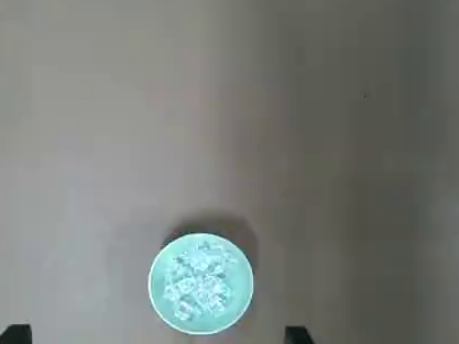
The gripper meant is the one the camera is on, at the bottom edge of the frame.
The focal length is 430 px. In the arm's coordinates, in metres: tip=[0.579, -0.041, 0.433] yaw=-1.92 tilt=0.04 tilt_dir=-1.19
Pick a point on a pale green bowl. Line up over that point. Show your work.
Pale green bowl: pixel (239, 275)
Where the gripper would land: (173, 199)
Gap right in the picture ≈ 0.088 m
Gap up in the picture ≈ -0.100 m
Picture right, in the arm's axes = (cos(yaw), sin(yaw)) = (cos(-1.92), sin(-1.92)) = (-0.342, -0.940)
Picture up, in the arm's axes = (-sin(yaw), cos(yaw)) = (0.940, -0.342)
Move = gap right × picture right + gap up × picture up = 0.088 × (-0.342, -0.940) + (-0.100) × (0.940, -0.342) = (-0.124, -0.049) m
Target = tip + move = (0.579, -0.041) + (-0.124, -0.049) = (0.455, -0.090) m
Length of the move = √((-0.124)² + (-0.049)²) = 0.133 m
Lined up before the move (within 0.02 m)? 0.133 ≥ 0.02, so no
